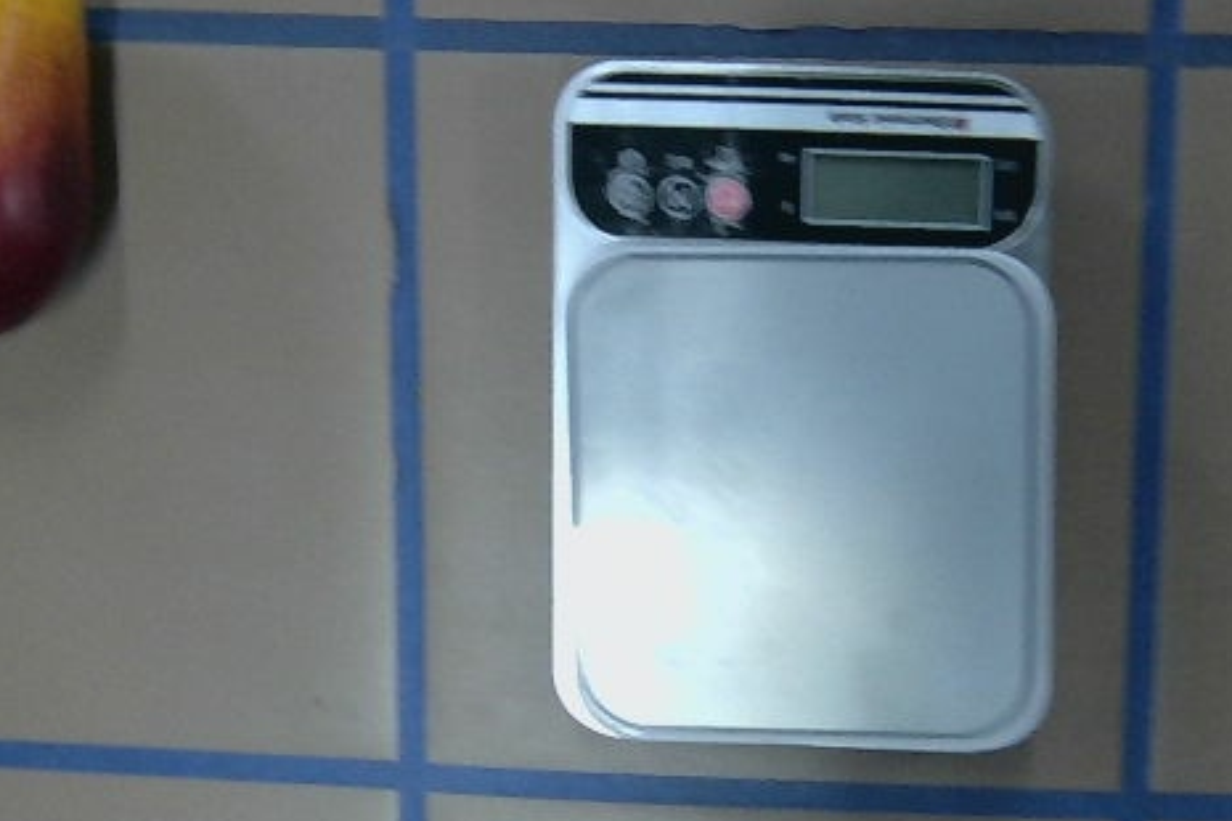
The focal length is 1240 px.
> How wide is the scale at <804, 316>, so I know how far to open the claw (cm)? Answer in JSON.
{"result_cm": 14.8}
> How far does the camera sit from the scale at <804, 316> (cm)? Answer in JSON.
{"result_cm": 36.5}
